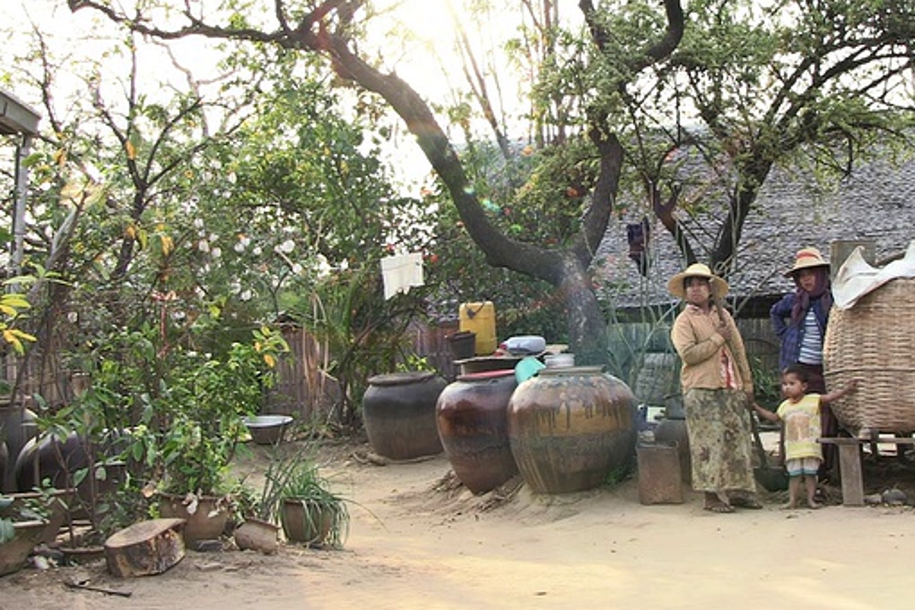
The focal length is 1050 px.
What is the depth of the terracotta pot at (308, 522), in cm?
635.5
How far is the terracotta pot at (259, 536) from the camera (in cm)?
580.1
